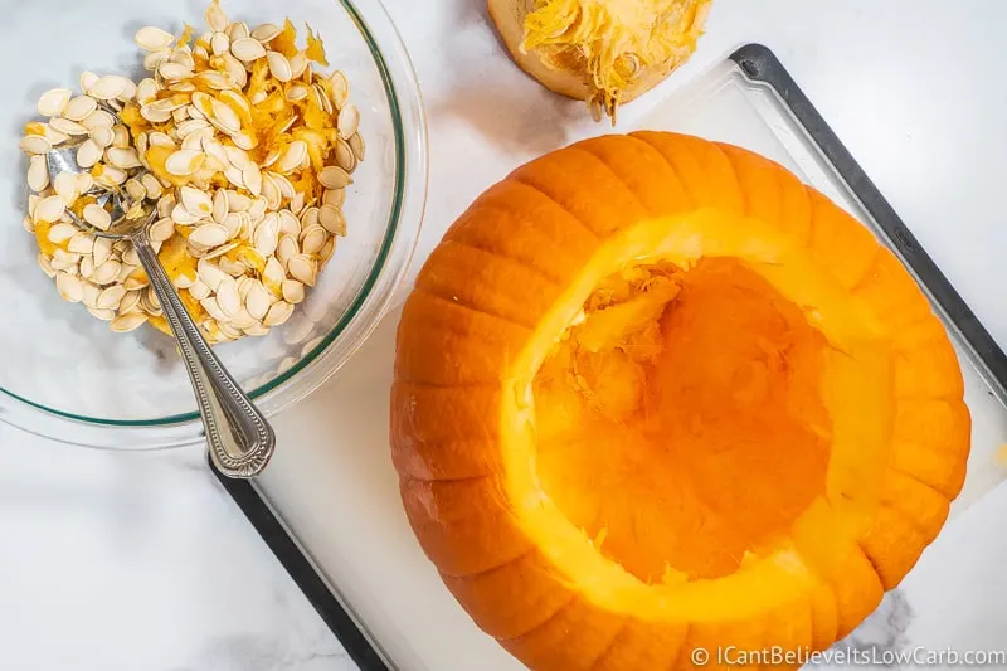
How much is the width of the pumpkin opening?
Approximately 5.2 in.
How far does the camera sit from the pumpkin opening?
It's roughly 22.2 in from the lens.
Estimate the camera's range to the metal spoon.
20.6 in.
